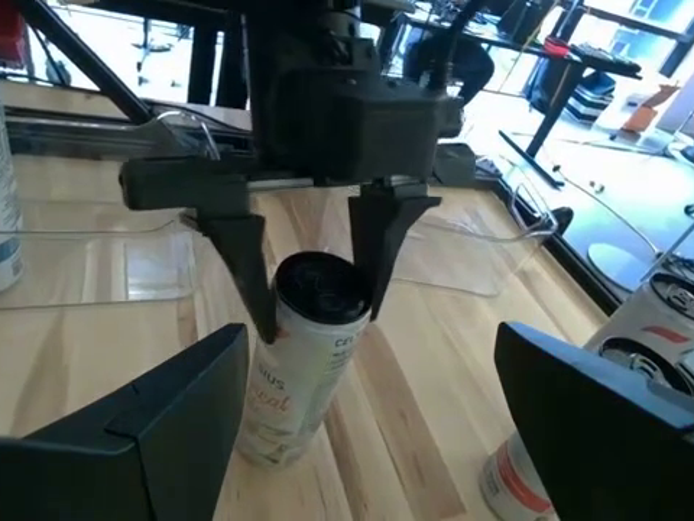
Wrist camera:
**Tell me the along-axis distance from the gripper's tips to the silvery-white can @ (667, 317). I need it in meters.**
0.208 metres

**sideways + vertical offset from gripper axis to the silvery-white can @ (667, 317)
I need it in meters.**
right: 0.233 metres, down: 0.103 metres

